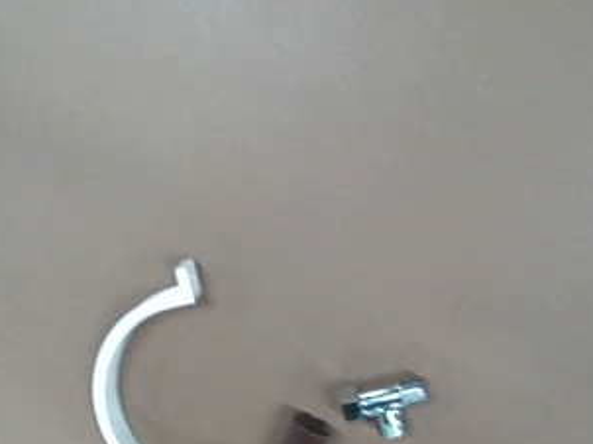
> What is the distance between the camera and the spot at pixel (61,73)? A rough figure will do. Use a full sentence.
The depth of the spot at pixel (61,73) is 548 mm.
> What distance is there between the spot at pixel (544,156) and the spot at pixel (383,177)? A rough figure will do. Use a full sentence.
The spot at pixel (544,156) and the spot at pixel (383,177) sit about 106 mm from each other.
> Give me the depth of the spot at pixel (586,179). A rough figure will do. Use a full sentence.
The distance from the camera to the spot at pixel (586,179) comes out to 497 mm.
> Give the depth of the spot at pixel (592,55) relative to the camera. A rough figure will do. Use a full sentence.
From the lens, the spot at pixel (592,55) is about 490 mm away.
> does the spot at pixel (383,177) sit further than 220 mm away from the lens
True or false?
true
